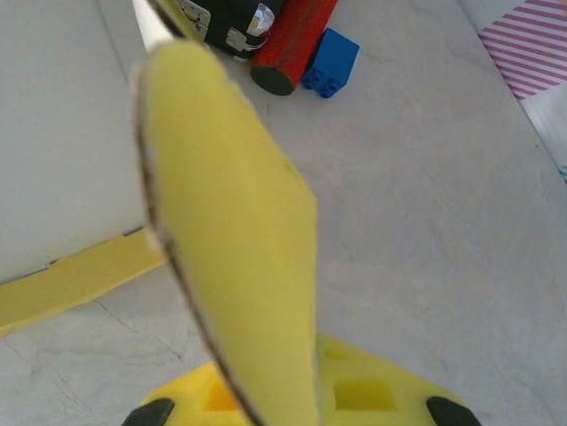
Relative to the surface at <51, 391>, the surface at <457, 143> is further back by 13.3 cm.
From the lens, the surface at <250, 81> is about 32.5 cm away.
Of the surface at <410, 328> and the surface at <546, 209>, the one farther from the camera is the surface at <546, 209>.
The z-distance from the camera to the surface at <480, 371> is 37.3 cm.
